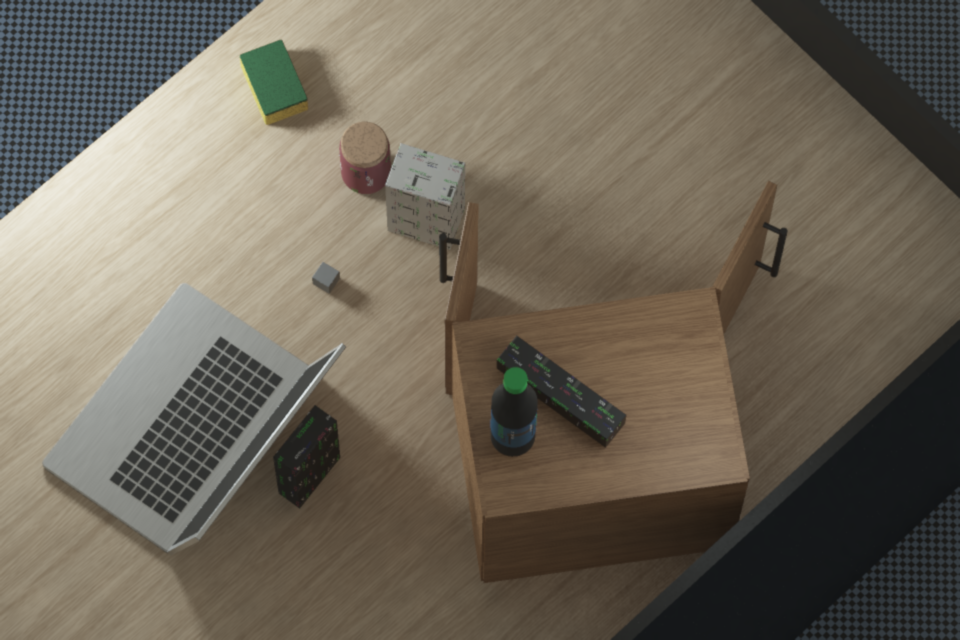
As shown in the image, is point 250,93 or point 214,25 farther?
point 214,25

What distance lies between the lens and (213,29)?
6389mm

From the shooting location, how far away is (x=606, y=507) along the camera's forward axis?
16.143 feet

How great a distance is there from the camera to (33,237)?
5351 mm

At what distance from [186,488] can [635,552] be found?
25.14 inches

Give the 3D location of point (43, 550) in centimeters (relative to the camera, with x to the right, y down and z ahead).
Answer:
(-61.2, 32.3, 519.0)

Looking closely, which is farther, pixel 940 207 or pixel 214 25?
pixel 214 25

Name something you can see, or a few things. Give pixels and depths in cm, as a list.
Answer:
- laptop (183,420): 524.4 cm
- box (307,456): 506.2 cm

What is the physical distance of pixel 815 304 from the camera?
17.464 ft

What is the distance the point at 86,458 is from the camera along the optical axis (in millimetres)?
5224

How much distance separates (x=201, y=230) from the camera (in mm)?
5356

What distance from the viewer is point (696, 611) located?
16.709ft

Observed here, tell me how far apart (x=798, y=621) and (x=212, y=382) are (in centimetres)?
116.0

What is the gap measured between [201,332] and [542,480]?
648 millimetres

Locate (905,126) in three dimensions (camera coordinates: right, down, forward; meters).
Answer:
(0.616, -0.280, 5.353)

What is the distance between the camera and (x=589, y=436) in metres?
4.923

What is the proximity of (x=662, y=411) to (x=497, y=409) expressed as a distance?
0.271m
